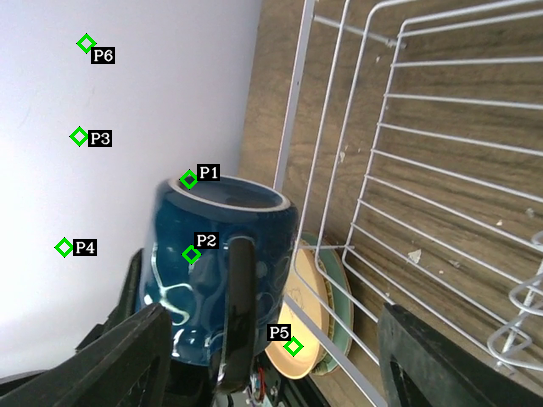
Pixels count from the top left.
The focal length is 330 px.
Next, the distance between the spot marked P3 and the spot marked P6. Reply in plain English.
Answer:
Between the spot marked P3 and the spot marked P6, the distance is 17.4 cm.
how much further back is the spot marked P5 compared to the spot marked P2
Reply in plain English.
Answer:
The depth gap between the spot marked P2 and the farther spot marked P5 is 30.9 cm.
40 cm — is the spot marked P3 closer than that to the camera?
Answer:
No
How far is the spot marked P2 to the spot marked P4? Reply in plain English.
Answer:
The real-world distance between the spot marked P2 and the spot marked P4 is approximately 69.4 cm.
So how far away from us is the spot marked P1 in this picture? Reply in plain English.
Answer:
The spot marked P1 sits 20.2 cm from the camera.
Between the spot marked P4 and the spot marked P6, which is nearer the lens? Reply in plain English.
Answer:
Weighing the spot marked P6 against the spot marked P4 for camera distance, the nearer is the spot marked P6.
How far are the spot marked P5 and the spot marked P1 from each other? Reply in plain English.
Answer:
Taking depth into account, the spot marked P5 and the spot marked P1 are 35.2 cm apart.
